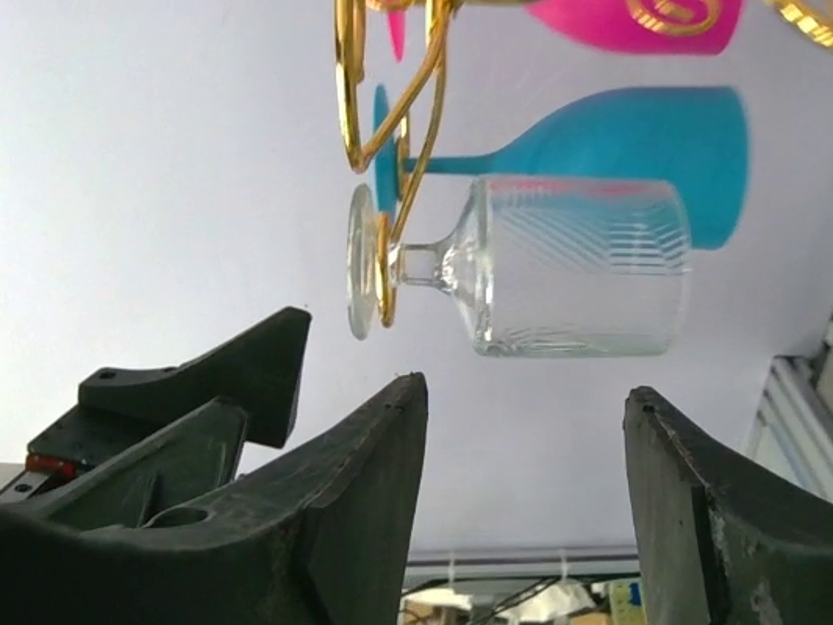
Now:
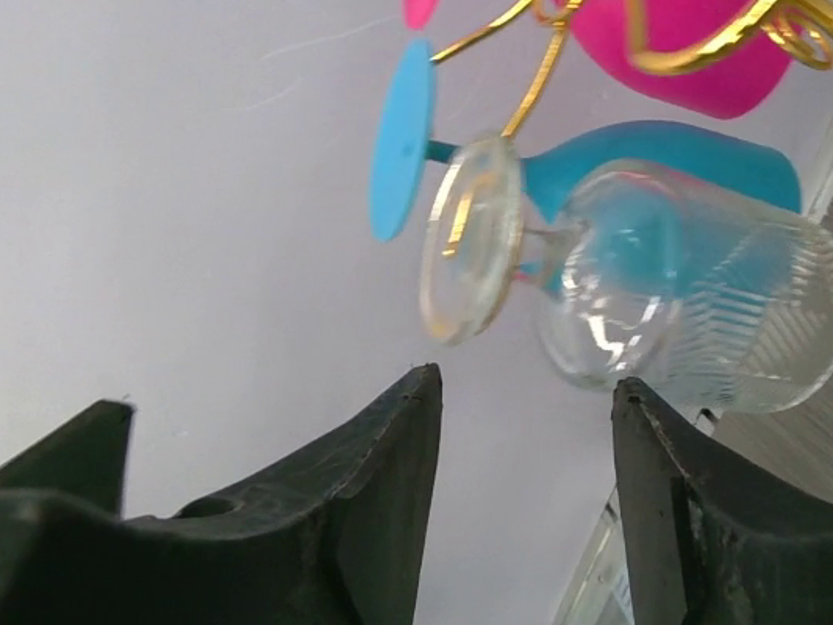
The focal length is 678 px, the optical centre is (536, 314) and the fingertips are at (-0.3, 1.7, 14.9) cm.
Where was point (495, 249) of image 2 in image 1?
[374, 272]
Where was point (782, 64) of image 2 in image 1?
out of view
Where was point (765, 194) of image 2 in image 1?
[701, 143]
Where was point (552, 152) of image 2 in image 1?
[508, 146]
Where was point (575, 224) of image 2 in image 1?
[454, 233]
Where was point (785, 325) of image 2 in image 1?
[610, 295]
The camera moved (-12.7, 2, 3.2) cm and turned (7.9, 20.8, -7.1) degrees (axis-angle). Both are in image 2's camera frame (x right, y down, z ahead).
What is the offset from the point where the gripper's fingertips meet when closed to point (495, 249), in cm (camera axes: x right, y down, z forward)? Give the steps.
Match in image 1: (374, 272)
Lens distortion: small
Without the rotation = (374, 272) rotated by (-7.9, -20.8, 7.1) degrees = (77, 327)
Parallax in x = 77 - 495 = -418 px
Pixels from centre = 77 - 536 = -459 px
Depth = (focal length * move right - pixels from centre * move ahead) / parallax = (678 * (-12.7) - (-459) * 3.2) / (-418) = (-8610.6 - (-1468.8)) / (-418) = -7141.8 / (-418) = 17.1 cm
Right of the camera = (x - centre x) * depth / focal length = (495 - 536) * 17.1 / 678 = -1.0 cm
Down from the camera = (y - centre y) * depth / focal length = (249 - 314) * 17.1 / 678 = -1.6 cm
Offset = (right, down, depth) - fingertips = (-1.0, -1.6, 17.1) - (-0.3, 1.7, 14.9) = (-0.7, -3.3, 2.2) cm
If I closed now, would that point be between the fingertips? no
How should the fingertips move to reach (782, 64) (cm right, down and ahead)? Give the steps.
Match in image 1: out of view, so can't triangulate
Estimated depth ~ 31.3 cm
Right of the camera = (x - centre x) * depth / focal length = (782 - 536) * 31.3 / 678 = 11.4 cm
Down from the camera = (y - centre y) * depth / focal length = (64 - 314) * 31.3 / 678 = -11.5 cm
Offset = (right, down, depth) - fingertips = (11.4, -11.5, 31.3) - (-0.3, 1.7, 14.9) = (11.7, -13.2, 16.4) cm
If I closed now, would that point be between the fingertips? no
